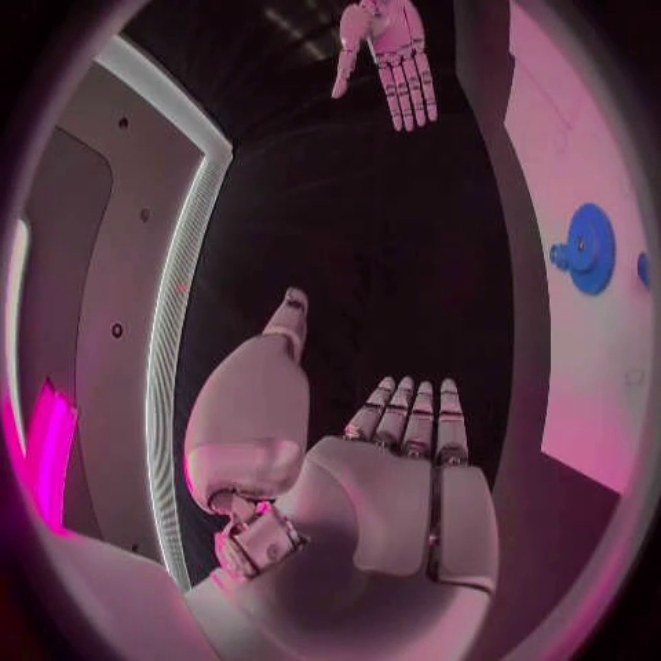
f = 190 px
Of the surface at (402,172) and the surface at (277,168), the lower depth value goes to the surface at (402,172).
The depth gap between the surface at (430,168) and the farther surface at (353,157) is 14.7 centimeters.
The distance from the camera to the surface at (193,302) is 113.2 centimeters.
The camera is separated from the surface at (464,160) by 50.6 centimeters.
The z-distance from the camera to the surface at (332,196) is 73.3 centimeters.
